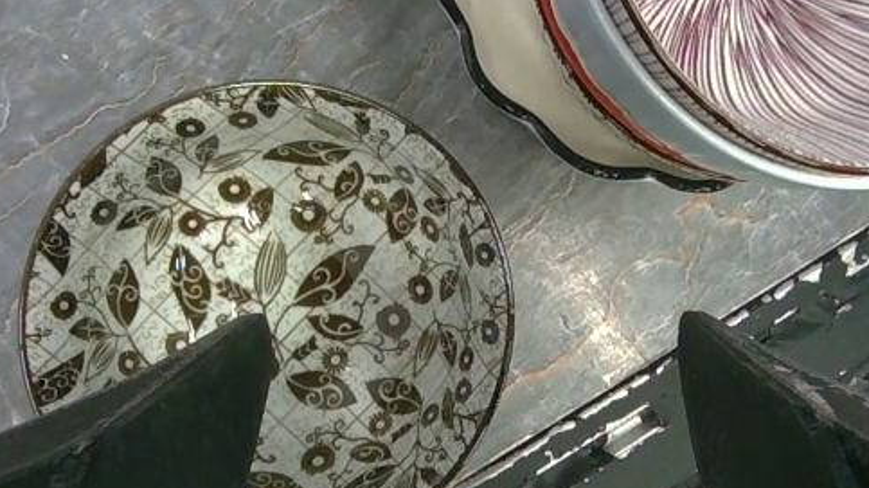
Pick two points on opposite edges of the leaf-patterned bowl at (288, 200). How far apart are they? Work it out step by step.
Actual size ≈ 11.4 cm
Opposite edges: (85, 162), (469, 451)
Size in pixels = sqrt((469 - 85)^2 + (451 - 162)^2) = 481 px
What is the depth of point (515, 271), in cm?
23.6
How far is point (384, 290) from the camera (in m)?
0.21
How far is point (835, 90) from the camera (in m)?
0.16
